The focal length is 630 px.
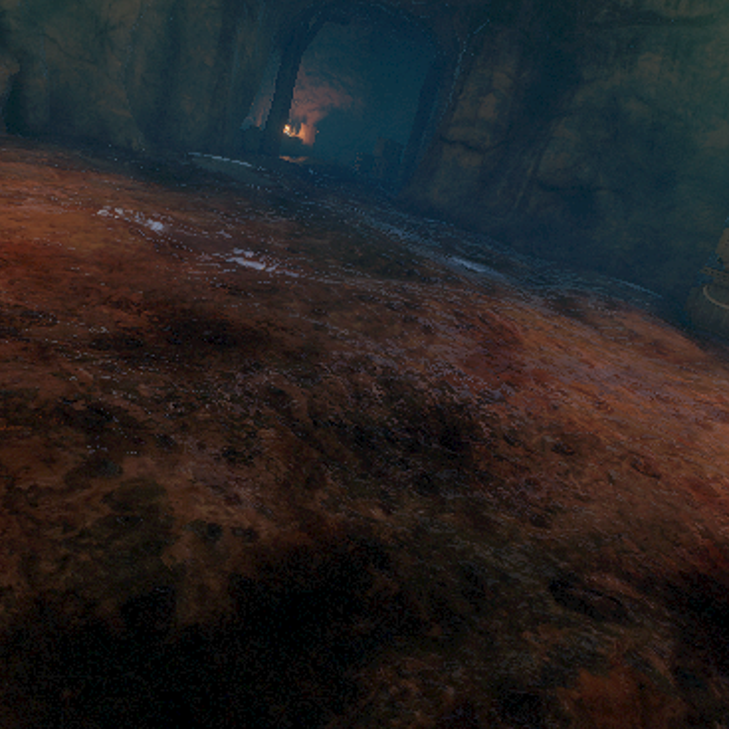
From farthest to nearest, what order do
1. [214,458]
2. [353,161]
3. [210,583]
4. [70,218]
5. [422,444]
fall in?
1. [353,161]
2. [70,218]
3. [422,444]
4. [214,458]
5. [210,583]

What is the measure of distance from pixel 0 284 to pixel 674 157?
43.8ft

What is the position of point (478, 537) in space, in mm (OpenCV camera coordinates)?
(453, 699, 2799)

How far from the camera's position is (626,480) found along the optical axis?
3.79 m

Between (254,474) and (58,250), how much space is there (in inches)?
114

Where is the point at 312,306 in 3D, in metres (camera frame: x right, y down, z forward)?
(-0.42, -0.47, 4.81)

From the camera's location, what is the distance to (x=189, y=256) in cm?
528

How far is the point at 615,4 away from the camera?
11.1 m

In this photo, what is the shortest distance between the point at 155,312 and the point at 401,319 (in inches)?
78.9

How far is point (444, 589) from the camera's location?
2415mm

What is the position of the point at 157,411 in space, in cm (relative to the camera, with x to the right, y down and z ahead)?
(-95, 20, 283)

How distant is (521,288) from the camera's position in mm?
8836

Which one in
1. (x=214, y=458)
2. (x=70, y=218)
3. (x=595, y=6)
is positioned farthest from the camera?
(x=595, y=6)

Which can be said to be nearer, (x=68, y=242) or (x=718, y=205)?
(x=68, y=242)

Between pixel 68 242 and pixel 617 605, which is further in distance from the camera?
pixel 68 242

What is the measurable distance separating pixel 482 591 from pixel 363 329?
2.55m

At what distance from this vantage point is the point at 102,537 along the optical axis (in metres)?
2.04

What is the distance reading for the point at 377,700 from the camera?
1.90 metres

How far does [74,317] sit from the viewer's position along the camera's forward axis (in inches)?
140

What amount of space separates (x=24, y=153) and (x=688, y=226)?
37.2 feet

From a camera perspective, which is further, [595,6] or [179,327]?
[595,6]

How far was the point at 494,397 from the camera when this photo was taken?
428 centimetres

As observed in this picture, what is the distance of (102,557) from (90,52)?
38.2 ft
